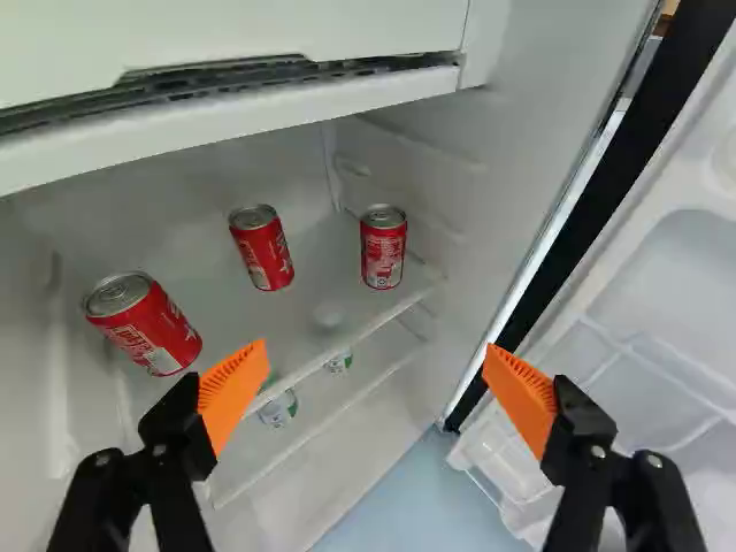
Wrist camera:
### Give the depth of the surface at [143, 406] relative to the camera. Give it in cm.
27.1 centimetres

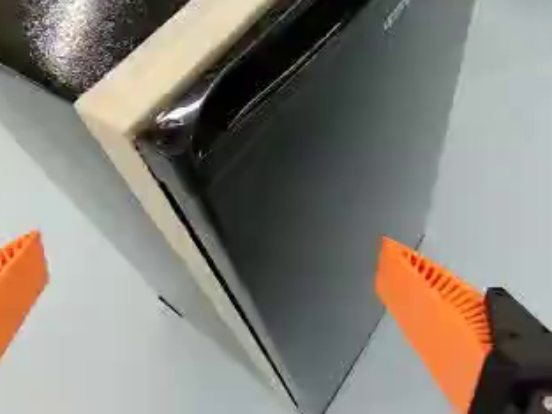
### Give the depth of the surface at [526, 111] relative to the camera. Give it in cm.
117.8 centimetres

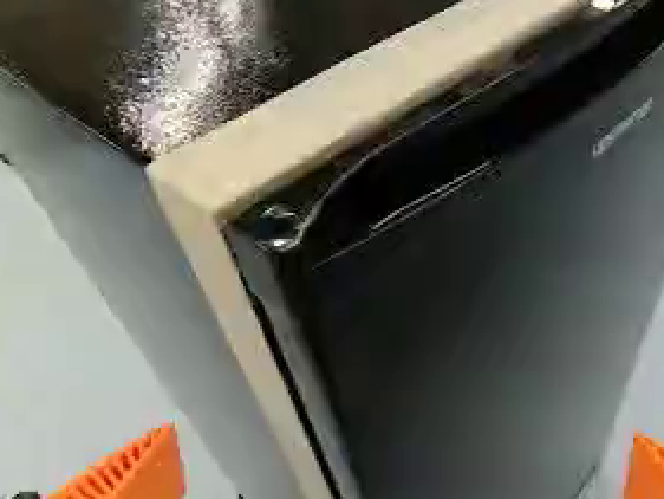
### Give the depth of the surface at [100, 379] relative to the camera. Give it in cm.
121.9 centimetres

